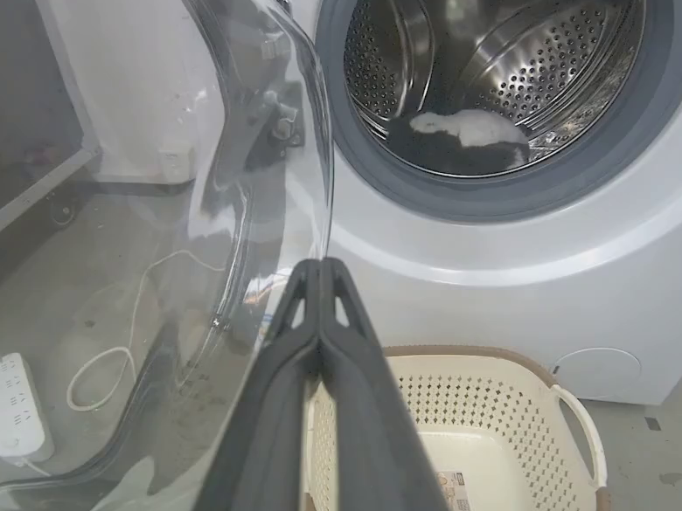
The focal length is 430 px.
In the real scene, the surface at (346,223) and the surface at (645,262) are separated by 0.350 m, point to point.
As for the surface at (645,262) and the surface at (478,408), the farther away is the surface at (478,408).
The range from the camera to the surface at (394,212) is 0.523 m.
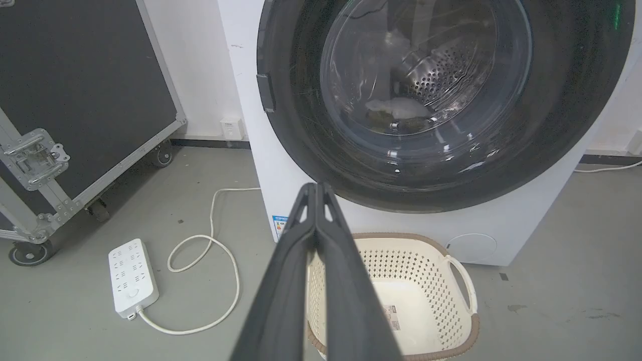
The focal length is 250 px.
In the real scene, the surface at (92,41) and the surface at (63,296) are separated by 0.762 m, point to point.
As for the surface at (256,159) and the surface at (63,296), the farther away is the surface at (63,296).
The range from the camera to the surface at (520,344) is 0.517 m.
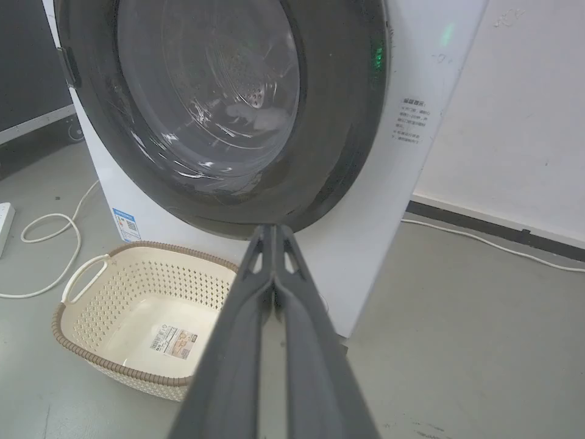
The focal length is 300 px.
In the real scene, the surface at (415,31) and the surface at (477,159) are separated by 0.697 m, point to point.
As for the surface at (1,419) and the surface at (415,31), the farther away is the surface at (1,419).
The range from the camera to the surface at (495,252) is 0.929 m.
